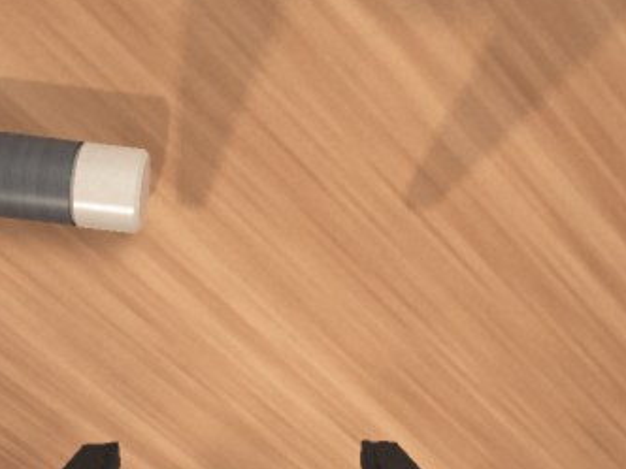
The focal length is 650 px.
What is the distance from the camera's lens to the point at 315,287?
0.16m

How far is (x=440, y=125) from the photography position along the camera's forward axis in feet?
0.48

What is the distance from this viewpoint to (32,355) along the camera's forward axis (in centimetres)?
15.7

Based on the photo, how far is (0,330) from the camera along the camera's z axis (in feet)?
0.51

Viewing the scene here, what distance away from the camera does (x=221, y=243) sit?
15.2 cm

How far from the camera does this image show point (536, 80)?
0.480ft

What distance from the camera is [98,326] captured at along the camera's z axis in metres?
0.16

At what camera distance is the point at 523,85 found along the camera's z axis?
146mm
